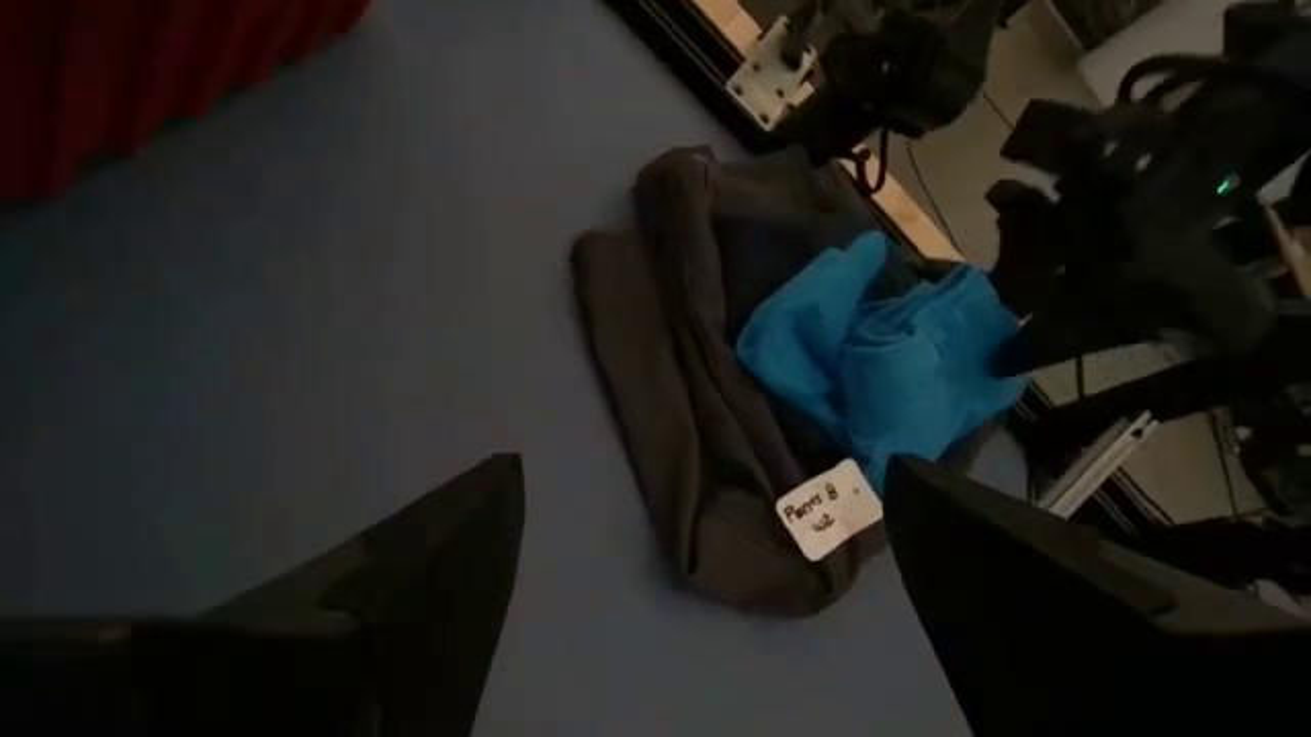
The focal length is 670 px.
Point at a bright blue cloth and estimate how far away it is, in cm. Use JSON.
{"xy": [881, 357], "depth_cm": 34.3}
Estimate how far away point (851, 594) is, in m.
0.412
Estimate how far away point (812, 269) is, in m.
0.391
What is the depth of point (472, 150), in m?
0.368
